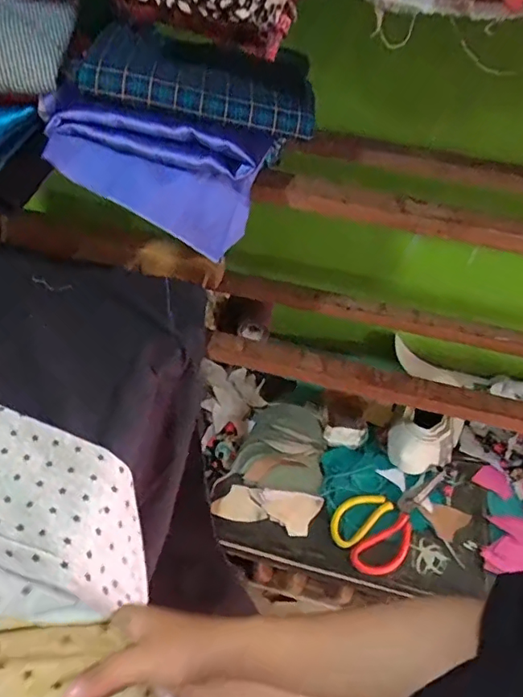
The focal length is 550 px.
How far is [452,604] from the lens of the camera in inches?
15.80

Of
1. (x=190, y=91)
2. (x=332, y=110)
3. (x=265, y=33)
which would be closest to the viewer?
(x=265, y=33)

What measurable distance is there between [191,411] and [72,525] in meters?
0.24

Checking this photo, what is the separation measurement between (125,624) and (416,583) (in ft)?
1.60

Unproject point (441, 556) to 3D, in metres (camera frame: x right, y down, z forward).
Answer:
(0.259, 0.299, 0.785)

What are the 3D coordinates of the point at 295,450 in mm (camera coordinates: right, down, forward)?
(52, 156, 834)

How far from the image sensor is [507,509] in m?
0.86

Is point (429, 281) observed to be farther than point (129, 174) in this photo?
Yes

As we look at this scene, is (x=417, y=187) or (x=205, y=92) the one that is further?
(x=417, y=187)

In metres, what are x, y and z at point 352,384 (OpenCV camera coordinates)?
(0.114, 0.045, 0.682)

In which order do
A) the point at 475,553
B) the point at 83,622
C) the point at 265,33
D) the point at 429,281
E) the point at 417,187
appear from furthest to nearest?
1. the point at 429,281
2. the point at 475,553
3. the point at 417,187
4. the point at 265,33
5. the point at 83,622

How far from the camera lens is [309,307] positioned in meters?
0.84

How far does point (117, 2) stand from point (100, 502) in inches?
17.08

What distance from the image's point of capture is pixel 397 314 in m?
0.81

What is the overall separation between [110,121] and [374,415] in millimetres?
649

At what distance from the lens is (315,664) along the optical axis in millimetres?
391

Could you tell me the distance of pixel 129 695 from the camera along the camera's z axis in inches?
14.84

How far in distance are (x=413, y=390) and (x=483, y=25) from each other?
403 millimetres

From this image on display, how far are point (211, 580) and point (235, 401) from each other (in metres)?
0.29

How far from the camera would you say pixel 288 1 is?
408 mm

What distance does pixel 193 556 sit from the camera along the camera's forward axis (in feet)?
2.85

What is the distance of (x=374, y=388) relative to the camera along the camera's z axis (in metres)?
0.68

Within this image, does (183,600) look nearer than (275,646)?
No
